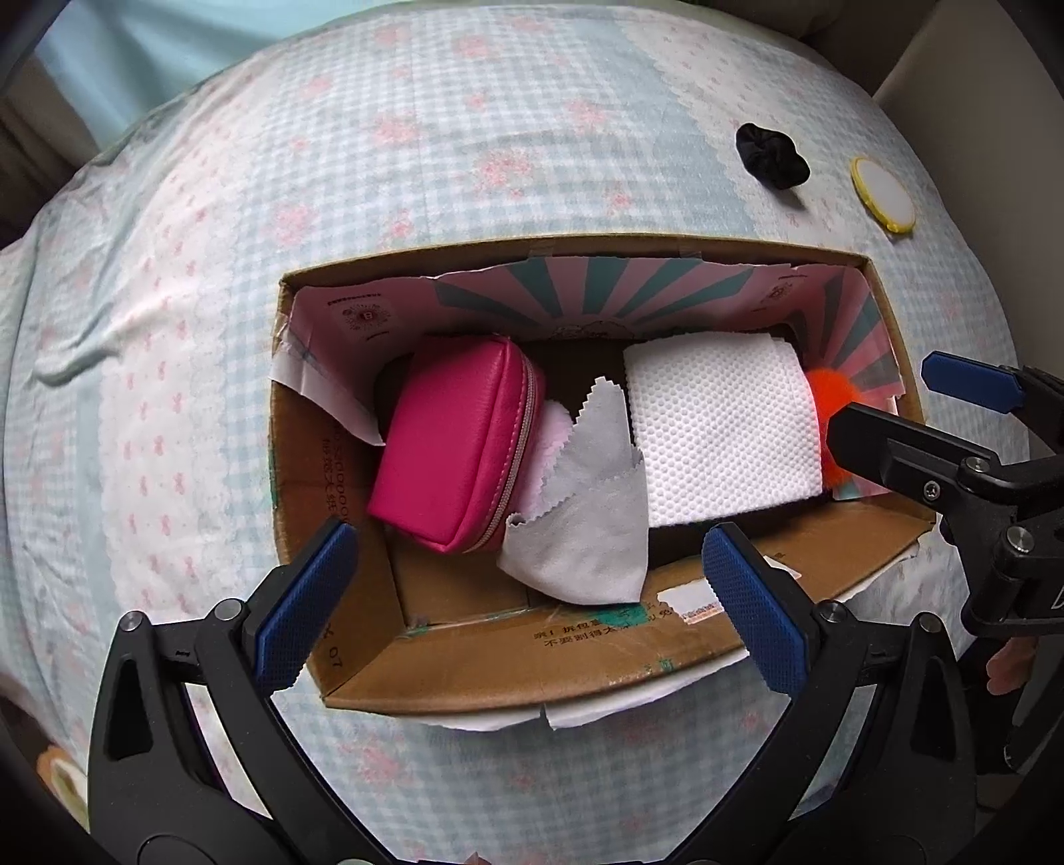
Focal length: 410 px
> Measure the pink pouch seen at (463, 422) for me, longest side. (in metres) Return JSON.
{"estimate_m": 0.099}
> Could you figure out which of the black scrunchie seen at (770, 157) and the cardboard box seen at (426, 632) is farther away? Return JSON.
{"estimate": "black scrunchie"}
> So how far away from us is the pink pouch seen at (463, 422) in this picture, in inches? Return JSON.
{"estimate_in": 7.0}
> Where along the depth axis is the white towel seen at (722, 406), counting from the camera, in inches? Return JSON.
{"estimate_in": 7.7}
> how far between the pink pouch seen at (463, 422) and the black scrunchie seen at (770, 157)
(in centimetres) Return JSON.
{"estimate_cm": 35.8}
